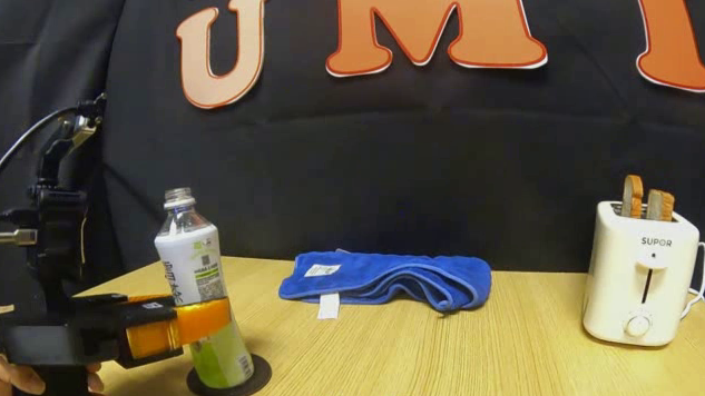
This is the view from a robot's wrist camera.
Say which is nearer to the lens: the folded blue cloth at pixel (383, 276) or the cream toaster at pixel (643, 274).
cream toaster
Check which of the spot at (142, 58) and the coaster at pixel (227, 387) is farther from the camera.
spot at (142, 58)
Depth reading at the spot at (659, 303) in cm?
25.8
